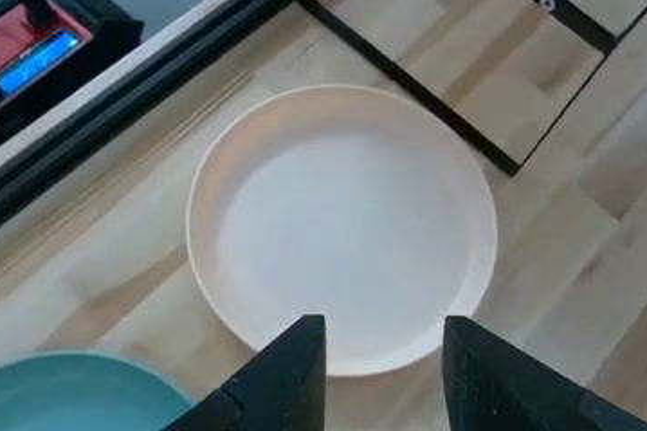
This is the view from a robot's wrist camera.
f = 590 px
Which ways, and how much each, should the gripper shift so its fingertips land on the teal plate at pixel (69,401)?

Left 15.8 cm / down 13.5 cm / forward 17.1 cm.

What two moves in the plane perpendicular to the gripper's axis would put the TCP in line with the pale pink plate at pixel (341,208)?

Left 0.9 cm / down 5.2 cm.

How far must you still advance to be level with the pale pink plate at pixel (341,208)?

26.1 cm.

